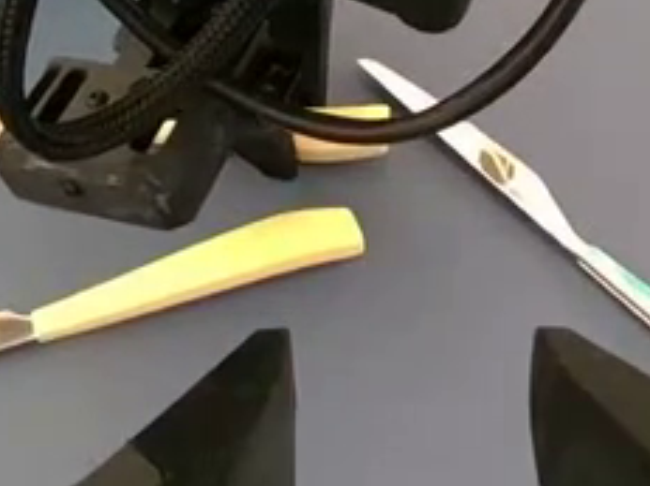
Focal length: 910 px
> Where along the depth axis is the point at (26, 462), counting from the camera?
10.7 in
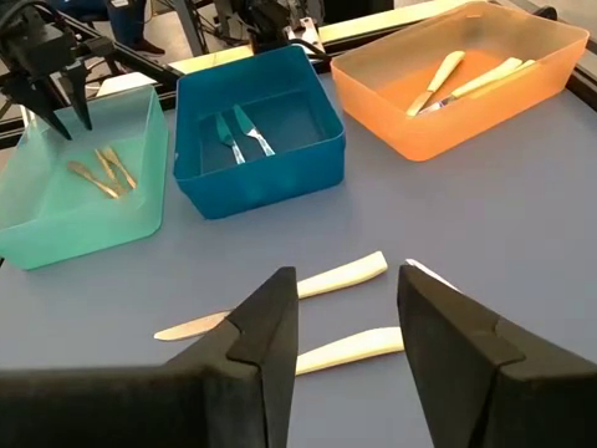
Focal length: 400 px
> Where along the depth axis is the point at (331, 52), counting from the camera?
26.9 in
